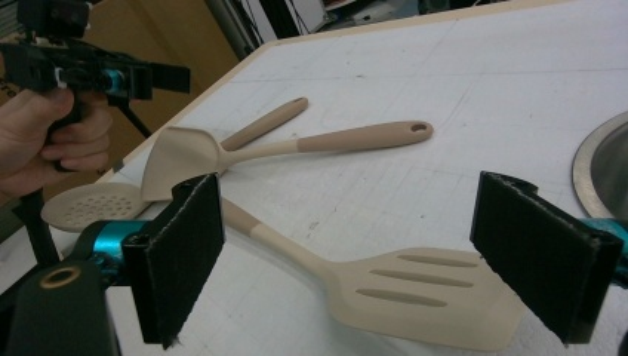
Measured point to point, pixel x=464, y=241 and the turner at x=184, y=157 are thirty-one centimetres apart.
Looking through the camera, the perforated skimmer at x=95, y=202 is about thirty-nine centimetres away.
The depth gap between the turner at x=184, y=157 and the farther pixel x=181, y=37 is one hundred fifty centimetres.
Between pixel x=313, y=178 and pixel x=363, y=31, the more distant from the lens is pixel x=363, y=31.
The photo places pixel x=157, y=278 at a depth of six centimetres.
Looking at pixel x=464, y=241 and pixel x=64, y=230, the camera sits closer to pixel x=464, y=241.
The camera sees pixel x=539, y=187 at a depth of twenty centimetres.
